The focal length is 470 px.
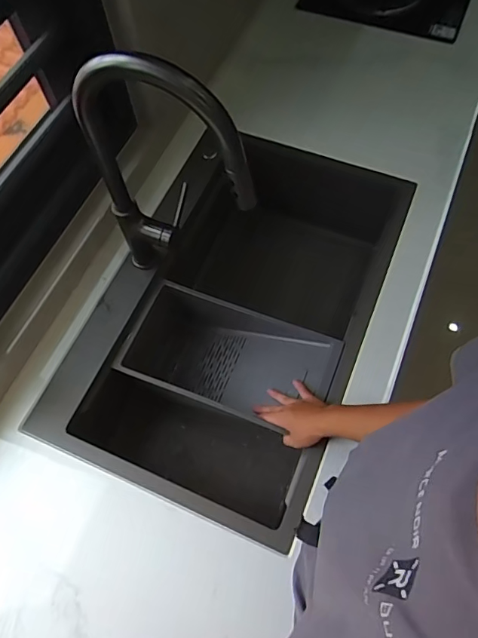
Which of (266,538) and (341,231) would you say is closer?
(266,538)

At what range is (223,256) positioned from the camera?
1092 mm

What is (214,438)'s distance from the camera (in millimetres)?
991

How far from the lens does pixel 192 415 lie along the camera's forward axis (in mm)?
996

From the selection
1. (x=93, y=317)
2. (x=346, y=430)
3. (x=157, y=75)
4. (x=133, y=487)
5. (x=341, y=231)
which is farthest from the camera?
(x=341, y=231)

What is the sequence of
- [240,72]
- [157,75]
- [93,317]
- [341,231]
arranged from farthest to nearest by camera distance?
[240,72]
[341,231]
[93,317]
[157,75]

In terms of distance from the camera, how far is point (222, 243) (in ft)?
3.55

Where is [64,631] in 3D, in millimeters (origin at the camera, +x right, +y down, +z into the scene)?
(-244, 436, 656)

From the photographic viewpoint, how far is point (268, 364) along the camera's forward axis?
3.062 ft

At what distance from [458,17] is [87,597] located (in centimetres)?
165.0

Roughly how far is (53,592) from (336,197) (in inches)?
35.17

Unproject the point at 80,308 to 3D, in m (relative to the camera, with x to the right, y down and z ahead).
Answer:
(-0.310, -0.020, 0.919)

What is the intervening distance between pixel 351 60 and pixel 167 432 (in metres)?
1.10

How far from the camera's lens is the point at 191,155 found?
1.05m

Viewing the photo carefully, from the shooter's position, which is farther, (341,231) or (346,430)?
(341,231)

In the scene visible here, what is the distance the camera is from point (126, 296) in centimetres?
88.5

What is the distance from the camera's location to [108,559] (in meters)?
0.69

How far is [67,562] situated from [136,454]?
0.952ft

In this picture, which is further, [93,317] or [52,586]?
[93,317]

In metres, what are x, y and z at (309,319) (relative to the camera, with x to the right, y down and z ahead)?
(0.172, 0.001, 1.148)

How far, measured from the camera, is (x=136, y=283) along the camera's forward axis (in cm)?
89.5

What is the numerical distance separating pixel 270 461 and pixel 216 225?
528 mm

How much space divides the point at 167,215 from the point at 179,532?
74.8 centimetres
